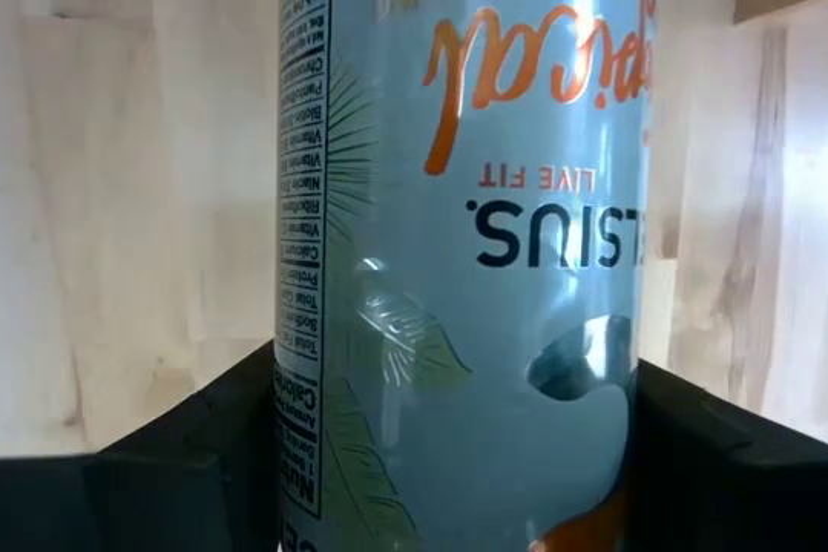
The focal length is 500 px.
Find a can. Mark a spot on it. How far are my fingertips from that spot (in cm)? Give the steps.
Where the fingertips would meet: at (448, 357), depth ~ 10.9 cm
Can: at (462, 123), depth ~ 5.9 cm
Ahead = object depth - fingertip depth = 5.9 - 10.9 = -5.0 cm
Right of the fingertips ~ -0.3 cm
Down from the fingertips ~ -3.6 cm
Straight-line distance = sqrt(ahead**2 + right**2 + down**2) = sqrt((-5.0)**2 + (-0.3)**2 + (-3.6)**2) = 6.2 cm
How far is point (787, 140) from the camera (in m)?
0.227
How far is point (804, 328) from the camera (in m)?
0.249
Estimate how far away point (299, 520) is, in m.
0.070
